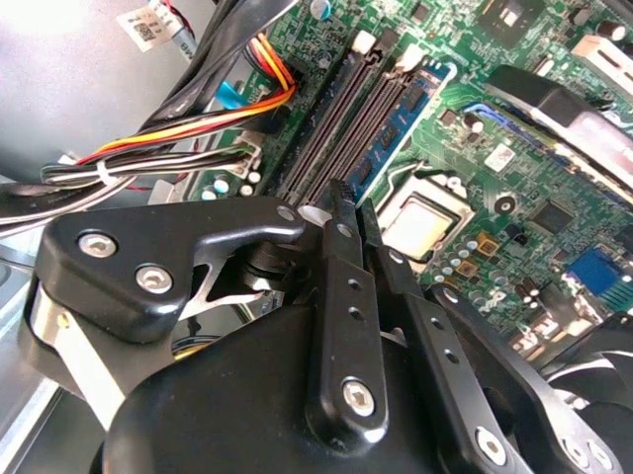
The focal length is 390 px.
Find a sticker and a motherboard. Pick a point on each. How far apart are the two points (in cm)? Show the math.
Sticker: at (501, 155), depth ≈ 20.7 cm
Motherboard: at (473, 116), depth ≈ 19.1 cm
Difference across the image ≈ 2.7 cm
Depth difference = 20.7 - 19.1 = 1.6 cm
Straight-line distance = √(difference across the image² + depth difference²) = √(2.7² + 1.6²) = 3.1 cm
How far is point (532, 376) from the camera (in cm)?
9.6
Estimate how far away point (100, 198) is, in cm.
16.2
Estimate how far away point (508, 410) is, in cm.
9.2
